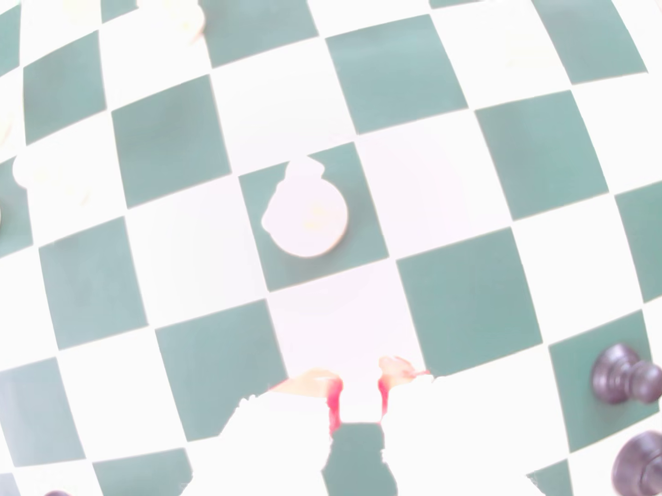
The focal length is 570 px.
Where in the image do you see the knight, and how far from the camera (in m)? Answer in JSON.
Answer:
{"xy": [306, 215], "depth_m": 0.148}

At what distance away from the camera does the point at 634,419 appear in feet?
0.49

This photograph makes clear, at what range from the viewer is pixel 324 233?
15.5 cm

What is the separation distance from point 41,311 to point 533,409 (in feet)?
0.53

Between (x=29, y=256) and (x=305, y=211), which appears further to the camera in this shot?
(x=29, y=256)

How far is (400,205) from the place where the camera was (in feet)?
0.54

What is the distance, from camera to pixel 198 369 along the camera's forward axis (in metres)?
0.16

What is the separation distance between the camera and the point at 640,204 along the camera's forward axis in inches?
6.22

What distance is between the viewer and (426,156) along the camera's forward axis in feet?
0.54

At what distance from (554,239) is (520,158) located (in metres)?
0.03

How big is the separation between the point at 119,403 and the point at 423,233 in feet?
0.35

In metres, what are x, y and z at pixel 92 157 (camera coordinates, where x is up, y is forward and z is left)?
(0.031, 0.173, 0.079)

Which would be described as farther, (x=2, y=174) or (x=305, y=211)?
(x=2, y=174)

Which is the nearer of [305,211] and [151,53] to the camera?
[305,211]

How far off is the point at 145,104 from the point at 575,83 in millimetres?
142

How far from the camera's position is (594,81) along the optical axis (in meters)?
0.16

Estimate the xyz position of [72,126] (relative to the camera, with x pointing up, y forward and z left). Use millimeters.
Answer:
(43, 175, 89)

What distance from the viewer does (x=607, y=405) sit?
0.15 metres
